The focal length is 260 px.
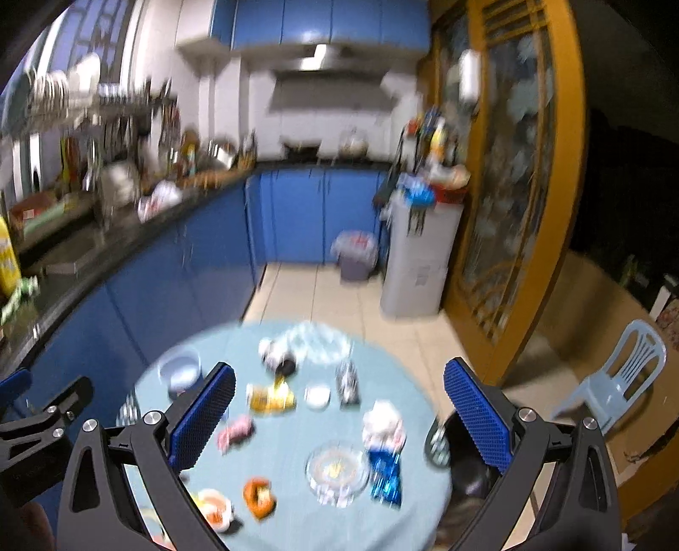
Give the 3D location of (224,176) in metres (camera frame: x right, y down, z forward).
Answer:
(-0.595, -0.573, 1.162)

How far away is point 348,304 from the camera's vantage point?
1646 mm

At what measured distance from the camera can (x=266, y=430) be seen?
33.9 cm

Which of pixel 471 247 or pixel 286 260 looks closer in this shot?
pixel 471 247

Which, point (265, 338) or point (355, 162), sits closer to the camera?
point (265, 338)

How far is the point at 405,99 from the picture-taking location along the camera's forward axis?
159.0 cm

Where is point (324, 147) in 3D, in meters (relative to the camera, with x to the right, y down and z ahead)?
(-0.127, -1.166, 1.942)

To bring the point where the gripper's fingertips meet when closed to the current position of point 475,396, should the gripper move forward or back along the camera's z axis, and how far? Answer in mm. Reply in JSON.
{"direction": "back", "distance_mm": 46}

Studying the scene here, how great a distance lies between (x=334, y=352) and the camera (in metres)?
0.49

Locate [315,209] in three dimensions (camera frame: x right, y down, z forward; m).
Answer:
(-0.170, -0.550, 1.776)

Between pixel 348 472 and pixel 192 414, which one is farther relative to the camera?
pixel 348 472

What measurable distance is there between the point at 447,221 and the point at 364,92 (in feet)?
4.80

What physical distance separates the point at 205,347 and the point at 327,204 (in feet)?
4.83

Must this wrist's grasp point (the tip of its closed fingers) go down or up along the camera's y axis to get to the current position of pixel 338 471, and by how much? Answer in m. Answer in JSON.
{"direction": "down", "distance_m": 0.212}

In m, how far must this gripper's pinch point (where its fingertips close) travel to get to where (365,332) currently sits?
1.32

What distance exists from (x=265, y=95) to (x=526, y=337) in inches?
95.86

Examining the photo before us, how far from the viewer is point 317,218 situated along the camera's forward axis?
180.9 cm

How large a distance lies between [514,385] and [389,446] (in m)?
1.07

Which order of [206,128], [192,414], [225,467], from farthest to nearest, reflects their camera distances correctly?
[206,128]
[225,467]
[192,414]

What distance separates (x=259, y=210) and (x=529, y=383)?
1985 millimetres

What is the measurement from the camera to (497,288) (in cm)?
100.1

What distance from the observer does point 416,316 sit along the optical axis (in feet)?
4.93

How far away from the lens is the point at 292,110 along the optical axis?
1.81 metres

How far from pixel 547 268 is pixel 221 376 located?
0.95m

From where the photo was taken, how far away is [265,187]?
168.3 centimetres

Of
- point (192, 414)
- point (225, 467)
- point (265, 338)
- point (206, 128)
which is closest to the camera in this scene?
point (192, 414)

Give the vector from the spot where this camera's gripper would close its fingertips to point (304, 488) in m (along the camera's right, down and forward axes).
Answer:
(-0.048, 0.226, 0.136)
